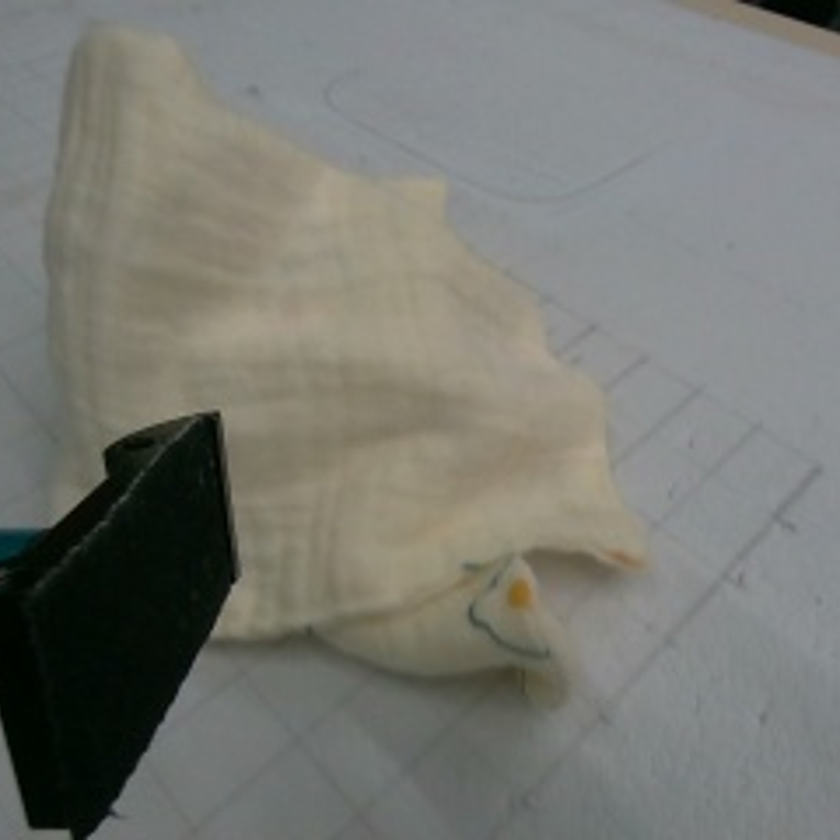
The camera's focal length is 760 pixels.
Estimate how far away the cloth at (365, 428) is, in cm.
16.3
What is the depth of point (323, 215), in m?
0.175
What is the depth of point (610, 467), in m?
0.199
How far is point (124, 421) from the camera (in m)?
0.156
